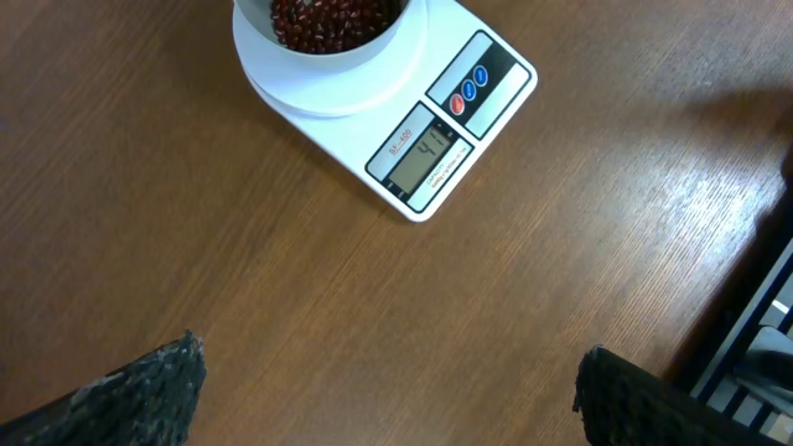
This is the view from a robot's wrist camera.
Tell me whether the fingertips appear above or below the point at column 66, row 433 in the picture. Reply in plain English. In the picture, the fingertips are above the point at column 66, row 433.
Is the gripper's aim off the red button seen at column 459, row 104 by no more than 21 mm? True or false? false
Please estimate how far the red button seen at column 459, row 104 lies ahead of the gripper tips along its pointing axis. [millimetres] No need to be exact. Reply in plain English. The red button seen at column 459, row 104 lies ahead of the gripper tips, along the gripper axis, by 245 mm.
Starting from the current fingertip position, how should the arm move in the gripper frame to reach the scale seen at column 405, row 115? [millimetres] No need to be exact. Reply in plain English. In the tool frame, the scale seen at column 405, row 115 is offset from the fingertips by 6 mm to the right, 12 mm up and 238 mm forward.
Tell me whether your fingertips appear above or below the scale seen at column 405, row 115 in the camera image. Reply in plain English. In the camera image, the fingertips are below the scale seen at column 405, row 115.
